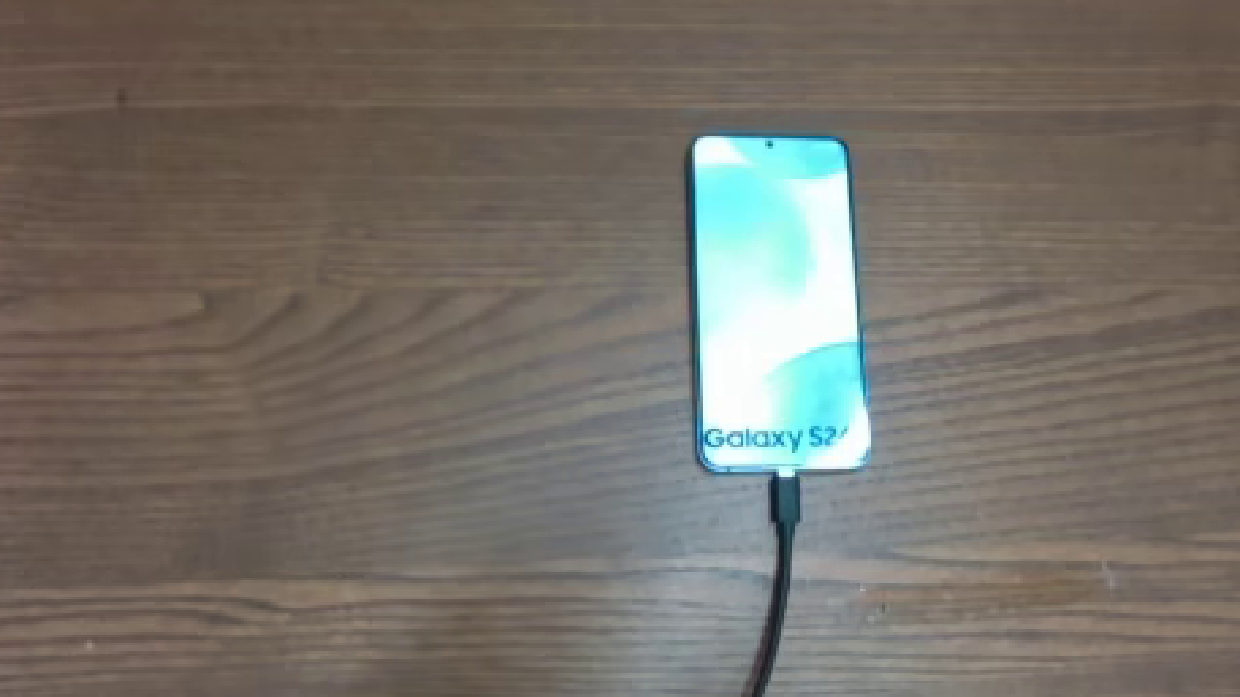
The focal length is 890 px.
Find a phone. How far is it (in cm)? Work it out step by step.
Pixel: (782, 391)
Opposite edges: (775, 137), (783, 471)
Span in pixels = √((783 - 775)² + (471 - 137)²) = 334 px
Physical span ≈ 15.7 cm
Distance from the camera = focal length × physical span / span in pixels = 890 × 15.7 / 334 = 41.8 cm
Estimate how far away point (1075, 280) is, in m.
0.425
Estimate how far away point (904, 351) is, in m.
0.407
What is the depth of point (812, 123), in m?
0.425
